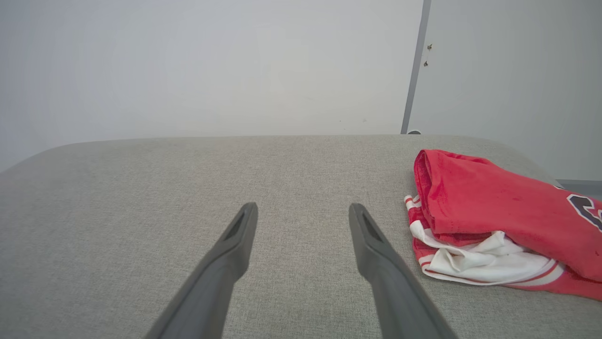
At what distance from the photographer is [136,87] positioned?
0.654 meters

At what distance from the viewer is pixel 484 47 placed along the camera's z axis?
1.792 ft

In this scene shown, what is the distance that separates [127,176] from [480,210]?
18.45 inches

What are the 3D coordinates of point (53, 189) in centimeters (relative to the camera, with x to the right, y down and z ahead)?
(-40.3, 0.3, 35.9)

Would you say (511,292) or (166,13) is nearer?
(511,292)

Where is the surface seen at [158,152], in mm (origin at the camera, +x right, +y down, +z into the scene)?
(-269, -65, 433)

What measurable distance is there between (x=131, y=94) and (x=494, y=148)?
2.954 feet

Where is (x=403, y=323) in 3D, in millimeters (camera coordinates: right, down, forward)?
(28, 37, 61)

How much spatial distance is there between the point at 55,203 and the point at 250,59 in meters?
0.488

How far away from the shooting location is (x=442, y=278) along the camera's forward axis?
188 millimetres

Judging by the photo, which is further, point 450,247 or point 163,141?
point 163,141

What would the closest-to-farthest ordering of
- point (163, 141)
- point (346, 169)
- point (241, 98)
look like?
point (346, 169)
point (163, 141)
point (241, 98)

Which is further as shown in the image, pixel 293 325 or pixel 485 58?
pixel 485 58

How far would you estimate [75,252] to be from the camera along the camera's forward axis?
0.824ft

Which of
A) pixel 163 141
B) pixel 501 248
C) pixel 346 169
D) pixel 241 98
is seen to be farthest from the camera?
pixel 241 98

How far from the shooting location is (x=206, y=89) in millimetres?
635

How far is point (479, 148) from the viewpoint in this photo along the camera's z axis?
380 millimetres

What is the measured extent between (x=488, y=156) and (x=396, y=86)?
0.972 feet

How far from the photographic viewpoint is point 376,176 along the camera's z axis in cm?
31.7

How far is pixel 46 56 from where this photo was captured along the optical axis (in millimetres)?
626

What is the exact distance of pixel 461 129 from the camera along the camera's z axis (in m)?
0.668

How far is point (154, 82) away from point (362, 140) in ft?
1.985

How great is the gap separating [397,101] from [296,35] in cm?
29.6
